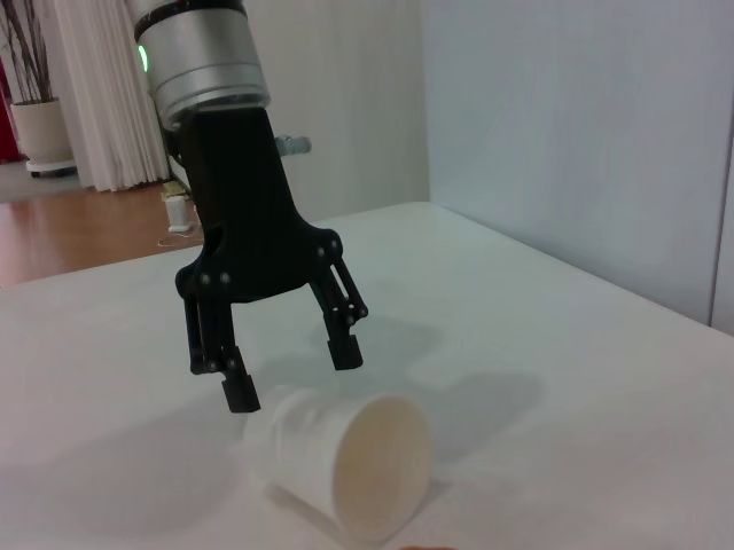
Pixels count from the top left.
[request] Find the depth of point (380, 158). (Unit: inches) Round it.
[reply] 44 in
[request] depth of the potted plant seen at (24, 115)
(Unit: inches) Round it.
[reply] 129 in
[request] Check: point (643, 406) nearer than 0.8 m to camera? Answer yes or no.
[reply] yes
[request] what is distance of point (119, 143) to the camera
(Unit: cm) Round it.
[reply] 312 cm
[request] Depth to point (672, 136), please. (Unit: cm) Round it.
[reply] 52 cm
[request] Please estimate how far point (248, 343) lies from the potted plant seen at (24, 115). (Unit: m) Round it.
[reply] 3.26 m
